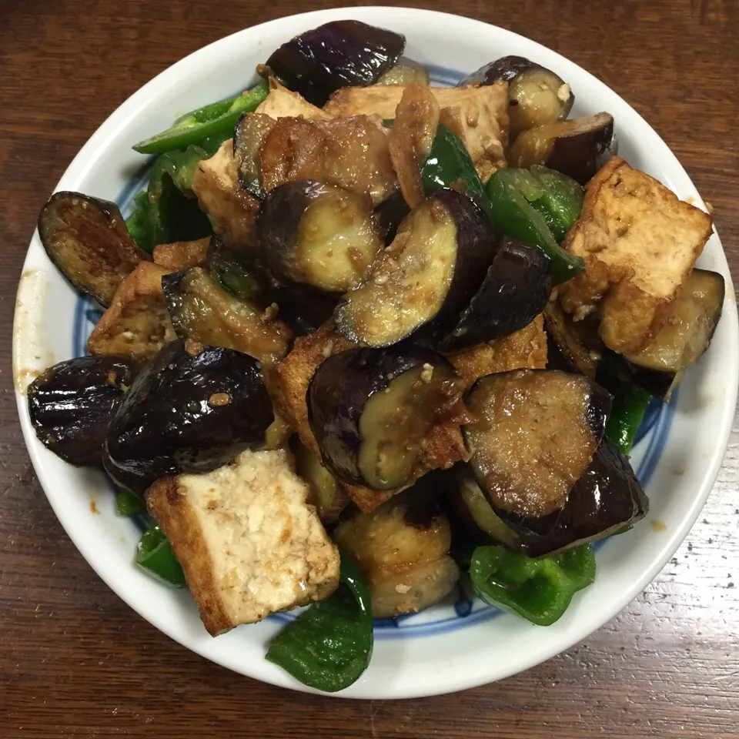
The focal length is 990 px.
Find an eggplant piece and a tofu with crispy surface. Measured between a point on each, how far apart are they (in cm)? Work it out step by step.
Eggplant piece: at (187, 415), depth ≈ 27.4 cm
Tofu with crispy surface: at (632, 255), depth ≈ 29.6 cm
Gap in the image plane ≈ 13.7 cm
Depth gap = 29.6 − 27.4 = 2.2 cm
Distance = √(gap in the image plane² + depth gap²) = √(13.7² + 2.2²) = 13.9 cm
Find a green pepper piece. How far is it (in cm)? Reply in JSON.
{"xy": [329, 637], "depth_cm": 30.2}
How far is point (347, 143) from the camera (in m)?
0.285
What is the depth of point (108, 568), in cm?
30.2
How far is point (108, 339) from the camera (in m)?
0.313
